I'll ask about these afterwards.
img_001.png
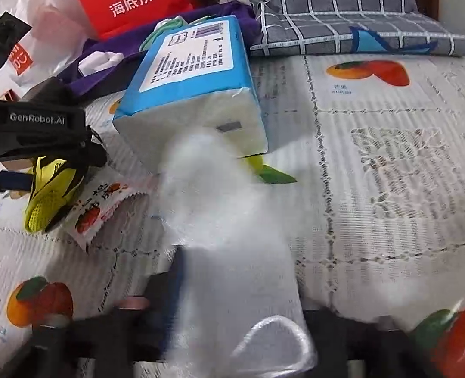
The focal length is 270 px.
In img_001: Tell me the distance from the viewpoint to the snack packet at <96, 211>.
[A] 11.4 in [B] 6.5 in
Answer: [B] 6.5 in
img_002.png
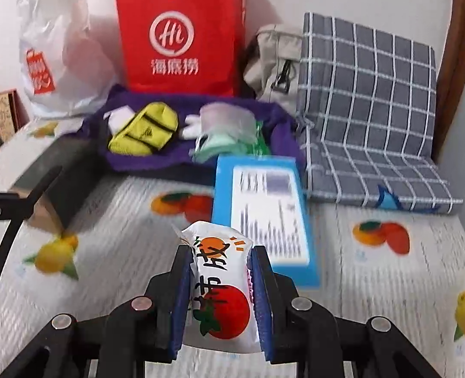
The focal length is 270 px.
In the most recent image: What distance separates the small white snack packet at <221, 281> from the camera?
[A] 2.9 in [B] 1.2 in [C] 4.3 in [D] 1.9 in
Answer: [C] 4.3 in
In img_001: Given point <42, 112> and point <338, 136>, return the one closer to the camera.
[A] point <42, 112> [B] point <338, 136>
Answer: [A] point <42, 112>
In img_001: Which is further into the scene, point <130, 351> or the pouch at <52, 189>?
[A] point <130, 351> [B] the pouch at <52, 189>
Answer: [B] the pouch at <52, 189>
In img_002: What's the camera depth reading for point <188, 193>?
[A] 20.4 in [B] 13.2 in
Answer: [B] 13.2 in
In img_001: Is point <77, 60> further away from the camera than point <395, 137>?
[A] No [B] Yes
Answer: [B] Yes
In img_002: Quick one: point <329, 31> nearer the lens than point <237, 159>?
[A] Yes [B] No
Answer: [B] No
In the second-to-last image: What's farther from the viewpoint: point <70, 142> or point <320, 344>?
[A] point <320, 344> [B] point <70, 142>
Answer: [B] point <70, 142>
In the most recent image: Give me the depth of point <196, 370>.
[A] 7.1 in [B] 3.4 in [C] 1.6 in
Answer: [A] 7.1 in
